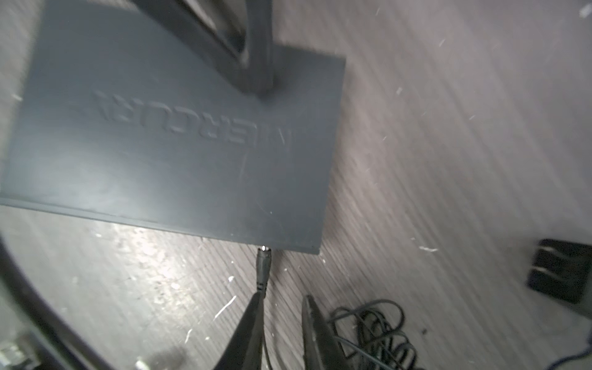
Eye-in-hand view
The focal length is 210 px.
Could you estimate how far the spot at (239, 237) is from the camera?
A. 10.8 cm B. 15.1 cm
A
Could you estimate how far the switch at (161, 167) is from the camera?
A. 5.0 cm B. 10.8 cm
B
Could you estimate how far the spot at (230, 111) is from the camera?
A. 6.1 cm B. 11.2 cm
B
